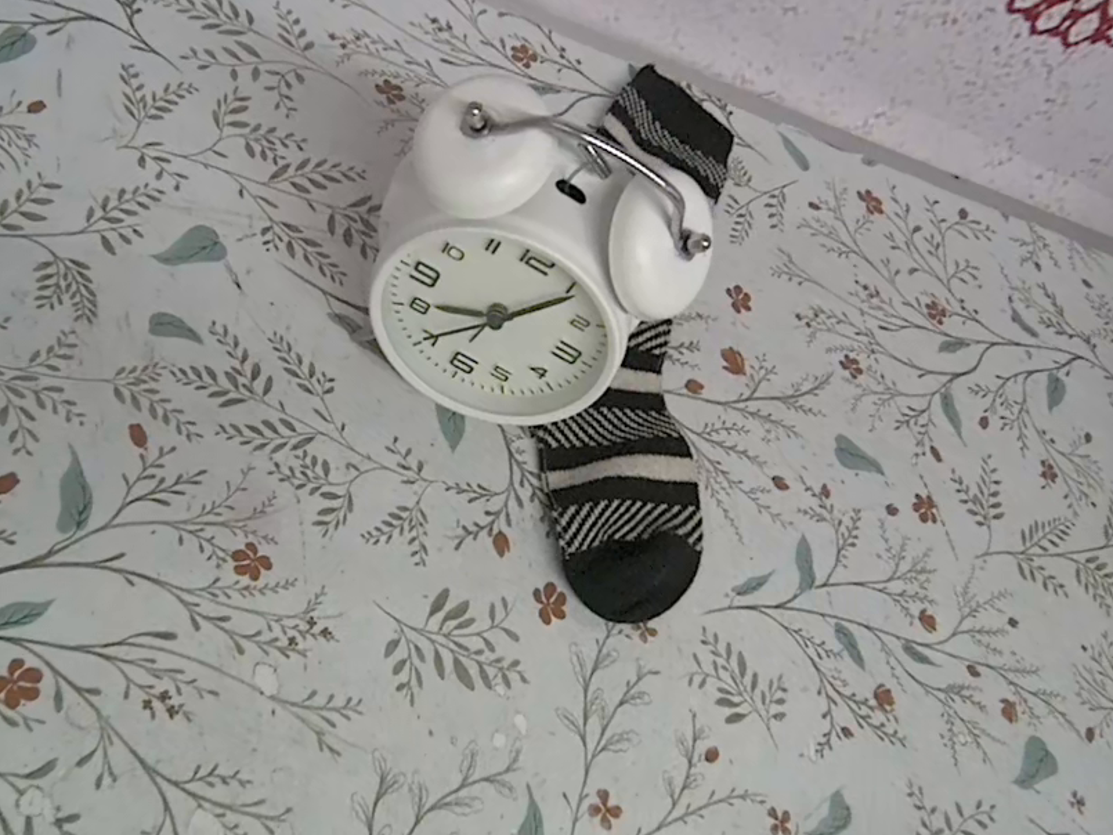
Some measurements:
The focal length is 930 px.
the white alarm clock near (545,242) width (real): 10.5cm
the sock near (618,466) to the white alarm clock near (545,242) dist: 12.9cm
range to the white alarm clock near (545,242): 31.9cm
